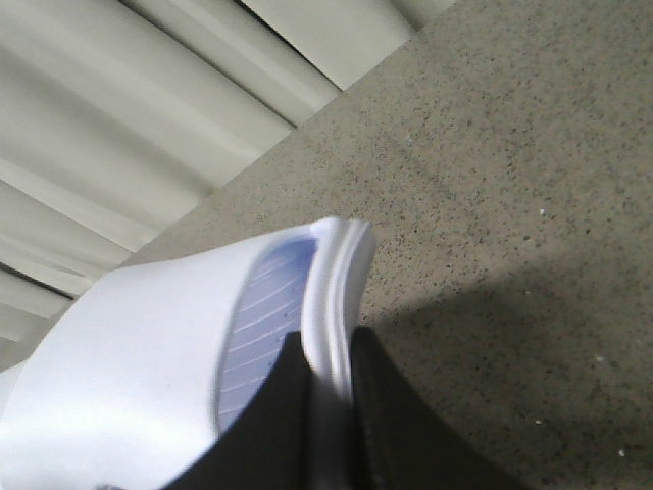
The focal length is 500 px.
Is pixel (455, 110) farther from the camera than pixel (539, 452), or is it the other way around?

pixel (455, 110)

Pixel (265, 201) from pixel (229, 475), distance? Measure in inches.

18.9 inches

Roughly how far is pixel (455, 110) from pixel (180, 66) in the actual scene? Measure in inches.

12.1 inches

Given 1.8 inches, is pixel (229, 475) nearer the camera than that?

no

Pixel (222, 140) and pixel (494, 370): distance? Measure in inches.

17.7 inches

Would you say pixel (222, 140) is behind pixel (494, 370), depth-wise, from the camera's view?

yes

